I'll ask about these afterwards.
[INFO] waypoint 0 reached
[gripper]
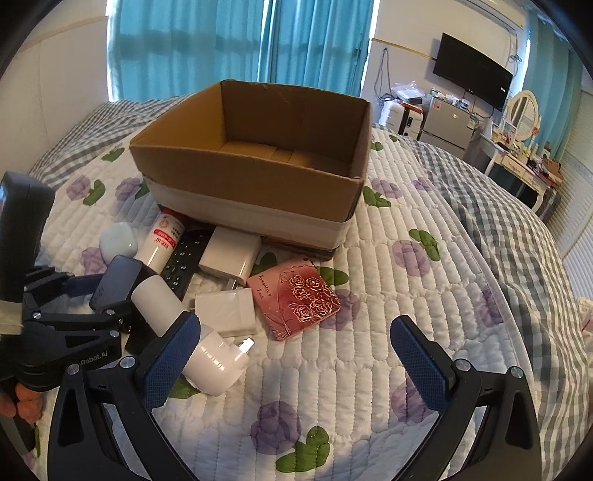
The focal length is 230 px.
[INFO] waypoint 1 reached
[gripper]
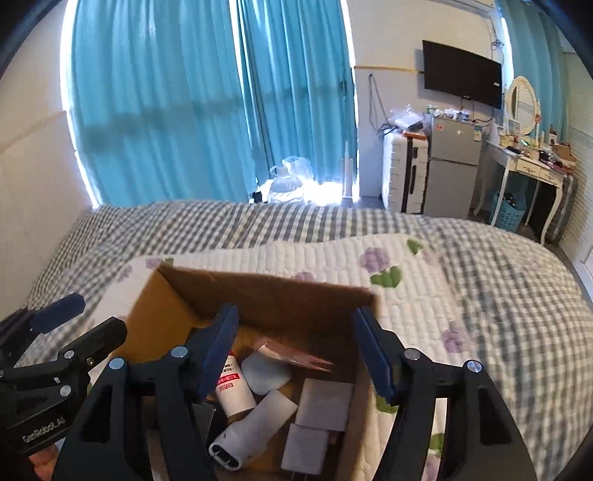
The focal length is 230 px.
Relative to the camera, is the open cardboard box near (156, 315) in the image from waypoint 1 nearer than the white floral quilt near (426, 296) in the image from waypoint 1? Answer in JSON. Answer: {"result": true}
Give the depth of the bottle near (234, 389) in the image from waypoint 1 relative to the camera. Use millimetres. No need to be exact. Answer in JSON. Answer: {"result_mm": 188}
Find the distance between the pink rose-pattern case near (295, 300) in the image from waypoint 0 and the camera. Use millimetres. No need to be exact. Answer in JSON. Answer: {"result_mm": 203}
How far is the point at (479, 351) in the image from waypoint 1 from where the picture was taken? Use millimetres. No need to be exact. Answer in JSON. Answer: {"result_mm": 173}
